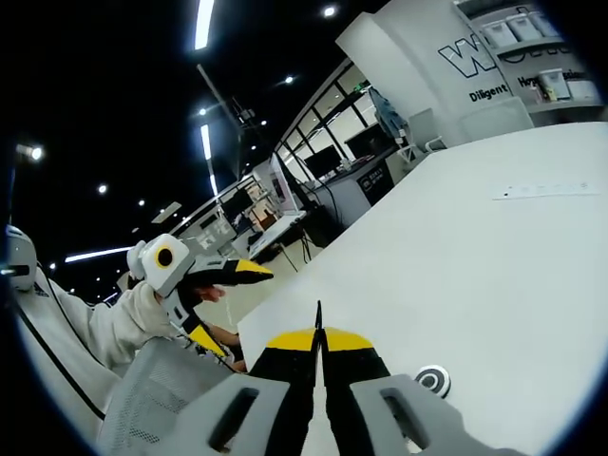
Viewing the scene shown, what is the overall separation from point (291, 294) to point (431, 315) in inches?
14.20

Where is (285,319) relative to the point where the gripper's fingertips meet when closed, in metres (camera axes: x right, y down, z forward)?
(-0.064, 0.124, 0.283)

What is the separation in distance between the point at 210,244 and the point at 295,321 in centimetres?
482.8

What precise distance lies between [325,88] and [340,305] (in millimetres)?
3912

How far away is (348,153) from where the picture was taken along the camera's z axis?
150.51 inches

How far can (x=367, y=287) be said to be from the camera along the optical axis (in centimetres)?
35.2

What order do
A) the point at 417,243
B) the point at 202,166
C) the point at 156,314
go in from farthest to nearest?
the point at 202,166
the point at 417,243
the point at 156,314

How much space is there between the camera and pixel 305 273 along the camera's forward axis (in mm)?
563

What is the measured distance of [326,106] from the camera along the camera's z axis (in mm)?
3424

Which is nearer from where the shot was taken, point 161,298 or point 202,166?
point 161,298

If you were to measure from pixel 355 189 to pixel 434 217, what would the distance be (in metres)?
1.71

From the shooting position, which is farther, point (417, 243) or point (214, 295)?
point (417, 243)

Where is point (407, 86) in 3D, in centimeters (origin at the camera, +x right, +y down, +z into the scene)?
(109.9, -172.1, 169.9)

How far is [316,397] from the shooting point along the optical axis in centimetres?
19.7

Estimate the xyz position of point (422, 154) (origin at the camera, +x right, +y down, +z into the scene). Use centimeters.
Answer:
(127.5, -93.1, 197.7)

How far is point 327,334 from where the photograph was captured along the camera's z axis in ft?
0.31

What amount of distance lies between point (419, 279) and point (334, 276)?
0.695 feet

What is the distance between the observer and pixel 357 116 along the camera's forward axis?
310.0cm

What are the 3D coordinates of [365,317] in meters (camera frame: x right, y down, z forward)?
(0.081, 0.130, 0.288)

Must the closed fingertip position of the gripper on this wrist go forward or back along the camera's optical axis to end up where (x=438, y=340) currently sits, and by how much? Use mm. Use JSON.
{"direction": "forward", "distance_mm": 51}

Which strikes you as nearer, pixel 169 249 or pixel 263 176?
pixel 169 249

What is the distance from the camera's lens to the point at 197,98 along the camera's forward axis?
1.91m

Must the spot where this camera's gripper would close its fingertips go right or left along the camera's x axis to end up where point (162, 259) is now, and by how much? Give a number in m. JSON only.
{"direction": "left", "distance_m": 0.196}

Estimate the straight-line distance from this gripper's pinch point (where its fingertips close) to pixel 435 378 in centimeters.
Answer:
13.4

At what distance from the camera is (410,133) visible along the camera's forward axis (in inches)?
75.76

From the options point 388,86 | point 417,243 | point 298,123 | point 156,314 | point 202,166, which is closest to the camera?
point 156,314

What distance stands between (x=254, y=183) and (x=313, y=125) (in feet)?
6.08
